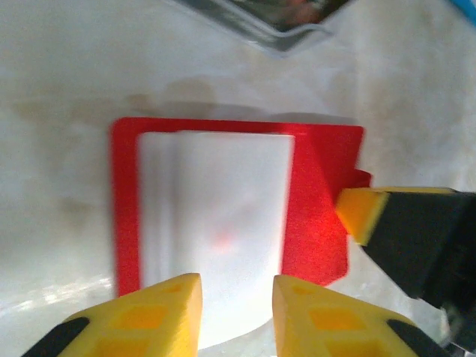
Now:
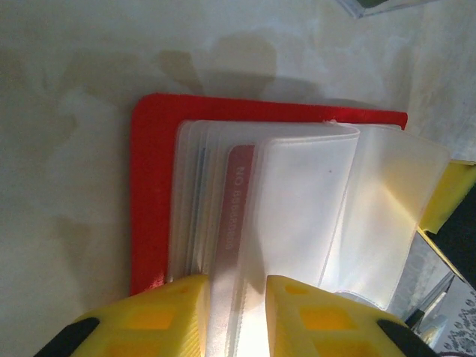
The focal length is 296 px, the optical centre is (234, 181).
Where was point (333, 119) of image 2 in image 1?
[273, 131]
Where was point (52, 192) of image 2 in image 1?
[65, 181]
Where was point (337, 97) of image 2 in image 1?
[278, 116]
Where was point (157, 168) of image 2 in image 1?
[130, 165]
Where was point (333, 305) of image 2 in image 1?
on the gripper
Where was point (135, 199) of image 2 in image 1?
[117, 187]
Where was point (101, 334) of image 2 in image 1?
on the gripper
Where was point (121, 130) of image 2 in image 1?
[107, 143]
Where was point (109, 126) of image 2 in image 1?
[98, 141]
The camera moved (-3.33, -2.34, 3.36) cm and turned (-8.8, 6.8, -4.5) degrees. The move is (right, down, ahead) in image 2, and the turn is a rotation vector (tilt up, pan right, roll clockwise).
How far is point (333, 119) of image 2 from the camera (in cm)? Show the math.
In image 1: (273, 131)
Lens distortion: small
Without the rotation = (273, 131) rotated by (8.8, -6.8, 4.5) degrees = (244, 85)
Disparity in x = 244 - 333 = -89 px
Pixels from centre = 244 - 234 = 10 px
Depth = (focal length · move right - pixels from centre · move ahead) / disparity = (296 · (-3.33) - 10 · 3.36) / (-89) = (-985.68 - 33.6) / (-89) = -1019.28 / (-89) = 11.5 cm
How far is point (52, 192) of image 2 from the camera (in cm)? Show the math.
In image 1: (65, 181)
Lens distortion: small
Without the rotation = (65, 181) rotated by (8.8, -6.8, 4.5) degrees = (14, 117)
Disparity in y = 117 - 192 = -75 px
Pixels from centre = 117 - 181 = -64 px
Depth = (focal length · move down - pixels from centre · move ahead) / disparity = (296 · (-2.34) - (-64) · 3.36) / (-75) = (-692.64 - (-215.04)) / (-75) = -477.6 / (-75) = 6.4 cm
